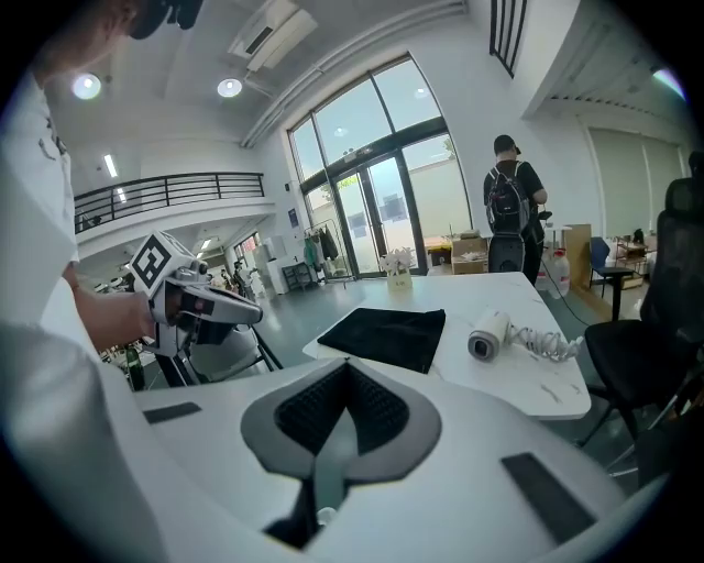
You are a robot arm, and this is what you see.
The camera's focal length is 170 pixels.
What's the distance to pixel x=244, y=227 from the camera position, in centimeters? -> About 494.9 cm.
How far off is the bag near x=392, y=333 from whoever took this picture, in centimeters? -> About 46.1 cm.
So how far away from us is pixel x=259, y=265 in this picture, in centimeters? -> About 475.4 cm.
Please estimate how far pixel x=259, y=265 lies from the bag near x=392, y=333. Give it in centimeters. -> About 522.7 cm.
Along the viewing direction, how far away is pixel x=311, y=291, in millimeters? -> About 4038 mm.
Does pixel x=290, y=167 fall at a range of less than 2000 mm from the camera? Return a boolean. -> False
